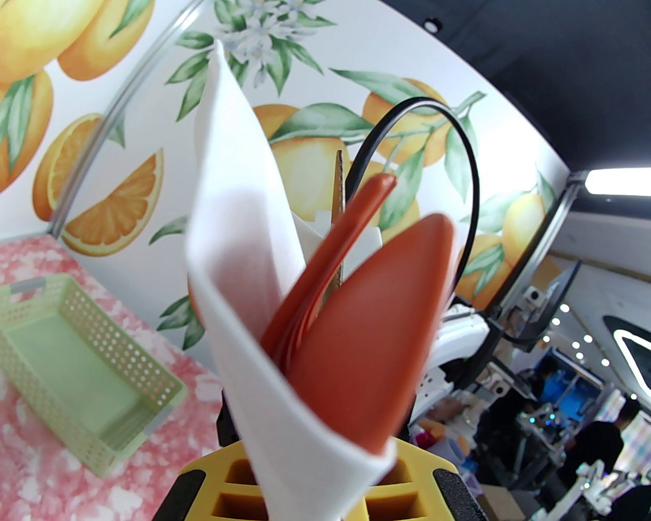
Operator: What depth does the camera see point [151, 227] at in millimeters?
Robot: 703 mm
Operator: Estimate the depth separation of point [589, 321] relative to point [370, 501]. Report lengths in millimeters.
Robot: 3495 mm
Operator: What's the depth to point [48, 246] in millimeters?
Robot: 597 mm
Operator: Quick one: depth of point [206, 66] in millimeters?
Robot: 646 mm
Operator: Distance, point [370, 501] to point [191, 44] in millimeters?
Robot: 855 mm
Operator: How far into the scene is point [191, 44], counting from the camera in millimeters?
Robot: 632 mm
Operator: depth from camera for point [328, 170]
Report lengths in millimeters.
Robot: 696 mm
